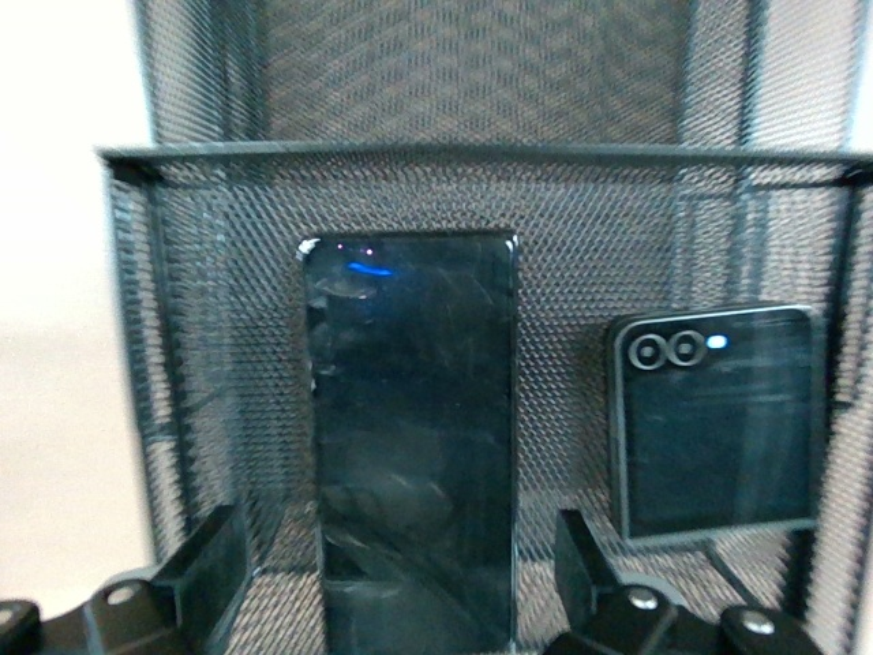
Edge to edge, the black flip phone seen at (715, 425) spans 7.7 centimetres.
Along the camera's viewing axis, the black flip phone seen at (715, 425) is 18.3 centimetres out.
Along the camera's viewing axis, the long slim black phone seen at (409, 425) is 17.7 centimetres out.
